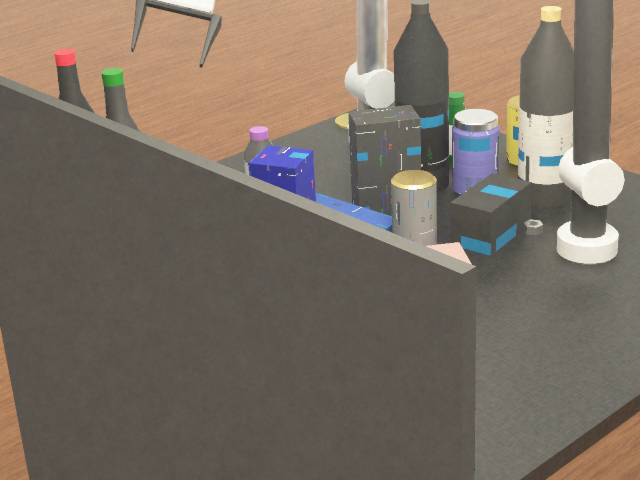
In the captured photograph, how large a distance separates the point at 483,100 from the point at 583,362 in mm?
3225

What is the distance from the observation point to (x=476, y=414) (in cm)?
144.9

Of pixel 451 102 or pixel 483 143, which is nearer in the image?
pixel 483 143

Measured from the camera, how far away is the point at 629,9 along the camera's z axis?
5667 mm

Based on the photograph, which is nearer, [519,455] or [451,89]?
[519,455]

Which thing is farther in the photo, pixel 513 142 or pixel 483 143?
pixel 513 142

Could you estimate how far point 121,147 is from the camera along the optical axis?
151.3 cm

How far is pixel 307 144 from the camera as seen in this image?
7.363ft

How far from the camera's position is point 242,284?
141.5 centimetres

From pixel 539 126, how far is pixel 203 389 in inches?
27.34

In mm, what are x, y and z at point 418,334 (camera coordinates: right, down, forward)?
(97, 93, 1210)

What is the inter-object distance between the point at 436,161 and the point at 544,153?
0.601 ft

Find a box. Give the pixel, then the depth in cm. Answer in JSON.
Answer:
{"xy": [382, 152], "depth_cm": 189.7}

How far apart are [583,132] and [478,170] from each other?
0.29 meters

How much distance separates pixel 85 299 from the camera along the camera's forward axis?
172.9cm

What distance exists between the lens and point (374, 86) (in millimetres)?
2152

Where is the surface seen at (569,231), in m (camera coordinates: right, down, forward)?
(0.365, -0.012, 1.793)

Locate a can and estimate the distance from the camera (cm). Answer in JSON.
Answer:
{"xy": [415, 206], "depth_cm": 176.4}

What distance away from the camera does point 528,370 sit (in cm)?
152.9
